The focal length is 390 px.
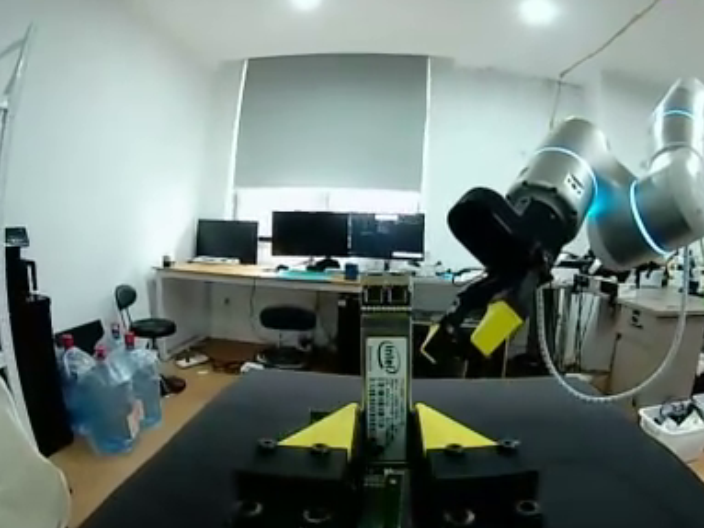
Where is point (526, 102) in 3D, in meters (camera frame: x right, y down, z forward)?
(1.439, -1.366, 2.802)

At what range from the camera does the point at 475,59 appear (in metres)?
2.826

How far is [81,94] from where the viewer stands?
1739mm

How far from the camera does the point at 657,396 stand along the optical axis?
4.767ft

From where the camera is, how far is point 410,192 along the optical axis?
9.977ft

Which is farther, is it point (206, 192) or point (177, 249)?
point (206, 192)

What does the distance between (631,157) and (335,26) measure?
257.4cm

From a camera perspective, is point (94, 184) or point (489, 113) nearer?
point (94, 184)

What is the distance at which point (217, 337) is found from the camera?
11.179 feet

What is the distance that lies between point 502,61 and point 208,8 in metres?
2.364

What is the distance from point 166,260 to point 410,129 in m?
2.198

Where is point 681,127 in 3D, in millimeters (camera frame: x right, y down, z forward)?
(438, -186, 356)

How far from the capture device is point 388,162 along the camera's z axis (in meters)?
3.048

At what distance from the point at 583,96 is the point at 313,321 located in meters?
2.908

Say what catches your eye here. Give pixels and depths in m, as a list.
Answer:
- module (386, 365): 0.106 m

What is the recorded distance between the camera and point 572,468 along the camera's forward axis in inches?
14.72

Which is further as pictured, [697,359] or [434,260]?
[434,260]

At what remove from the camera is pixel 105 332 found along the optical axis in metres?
2.132
